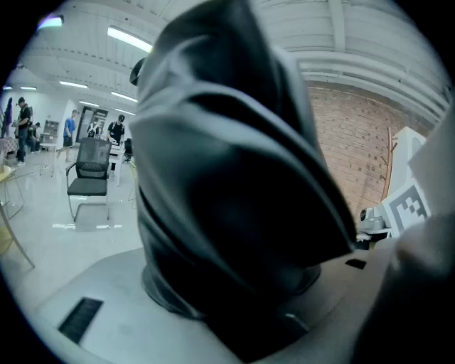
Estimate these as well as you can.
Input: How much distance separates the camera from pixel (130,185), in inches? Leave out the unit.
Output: 73.6
